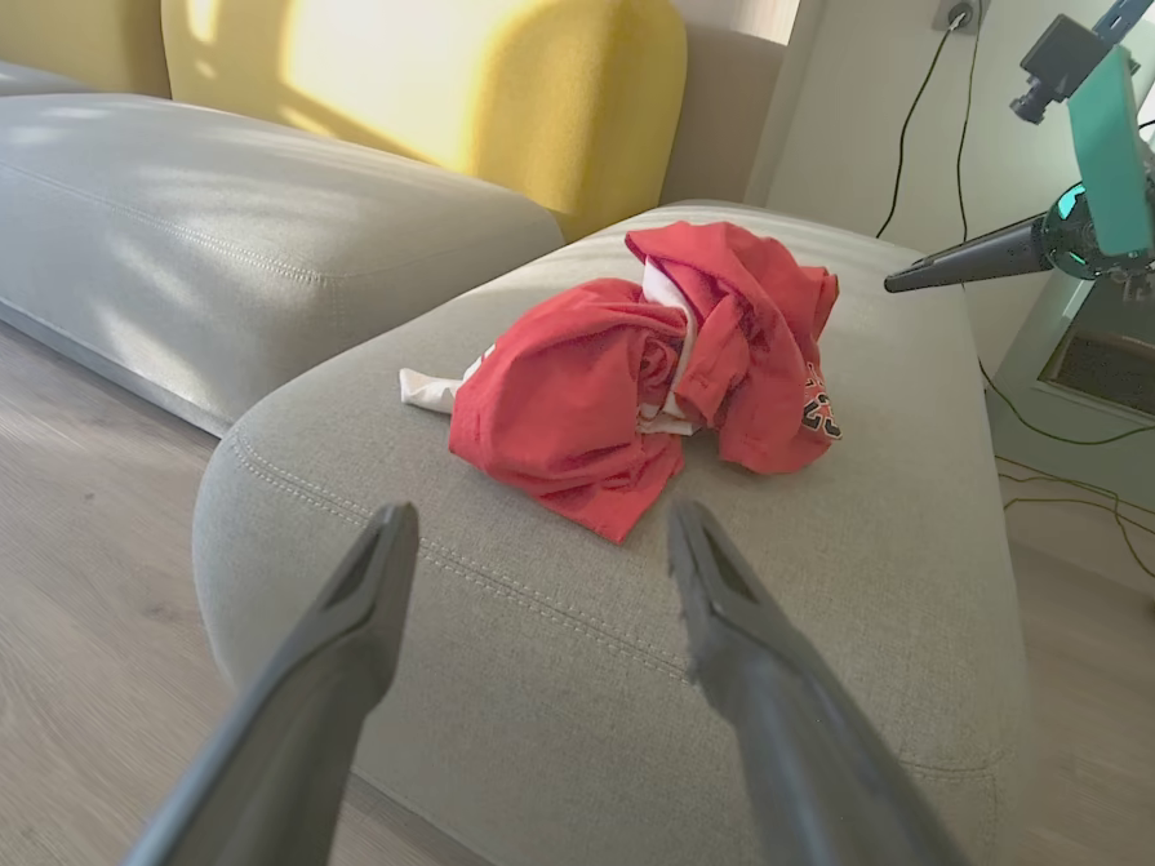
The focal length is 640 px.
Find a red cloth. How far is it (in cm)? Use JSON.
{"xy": [578, 365], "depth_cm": 34.4}
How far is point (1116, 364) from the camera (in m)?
1.14
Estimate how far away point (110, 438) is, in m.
0.92
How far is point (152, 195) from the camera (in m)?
0.78
